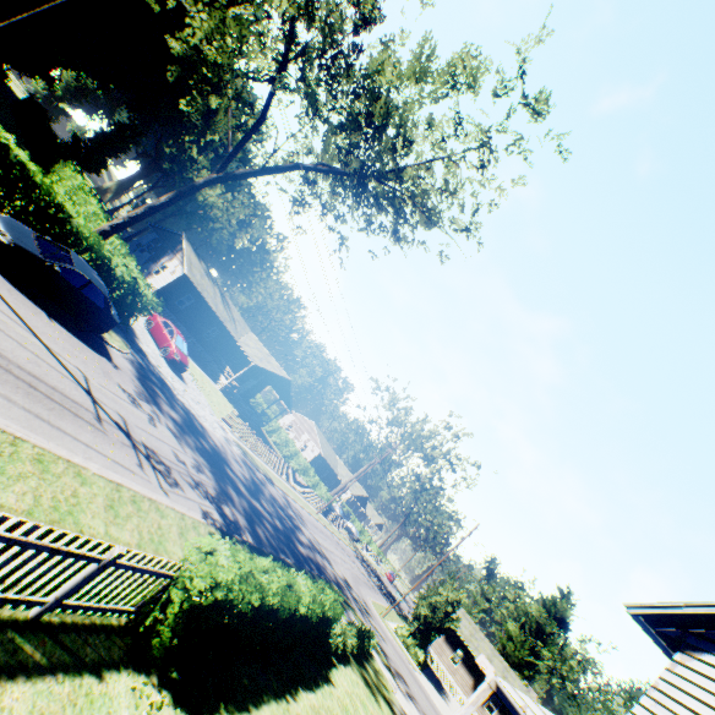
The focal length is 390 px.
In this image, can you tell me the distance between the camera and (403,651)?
102ft

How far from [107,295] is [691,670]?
19.5 meters

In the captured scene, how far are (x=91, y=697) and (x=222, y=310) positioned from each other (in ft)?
131

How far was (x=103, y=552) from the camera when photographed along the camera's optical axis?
213 inches

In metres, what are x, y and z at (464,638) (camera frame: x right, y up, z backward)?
(11.83, -30.91, -42.56)

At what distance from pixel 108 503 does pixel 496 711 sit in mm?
49216

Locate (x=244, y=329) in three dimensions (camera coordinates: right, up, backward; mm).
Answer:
(-13909, 3364, -48623)

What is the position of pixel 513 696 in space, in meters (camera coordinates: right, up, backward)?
(4.30, -9.30, -10.59)

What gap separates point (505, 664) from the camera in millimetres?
44643

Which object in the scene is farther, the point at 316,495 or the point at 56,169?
the point at 316,495

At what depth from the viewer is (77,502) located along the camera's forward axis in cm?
756

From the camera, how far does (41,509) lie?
21.6ft

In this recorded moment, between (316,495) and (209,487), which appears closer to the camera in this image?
(209,487)

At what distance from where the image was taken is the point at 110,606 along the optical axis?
617 cm

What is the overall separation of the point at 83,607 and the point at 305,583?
22.0ft

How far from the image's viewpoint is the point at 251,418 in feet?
154

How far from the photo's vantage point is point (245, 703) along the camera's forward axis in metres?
8.11

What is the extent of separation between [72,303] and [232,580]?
40.0 ft

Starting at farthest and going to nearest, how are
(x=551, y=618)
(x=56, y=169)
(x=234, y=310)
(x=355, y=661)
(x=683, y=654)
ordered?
(x=551, y=618) → (x=234, y=310) → (x=56, y=169) → (x=355, y=661) → (x=683, y=654)

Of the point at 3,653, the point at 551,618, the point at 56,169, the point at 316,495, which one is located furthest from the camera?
the point at 551,618

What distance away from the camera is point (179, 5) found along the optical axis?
150 ft

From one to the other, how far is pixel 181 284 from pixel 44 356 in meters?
28.8

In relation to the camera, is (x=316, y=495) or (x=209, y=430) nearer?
(x=209, y=430)
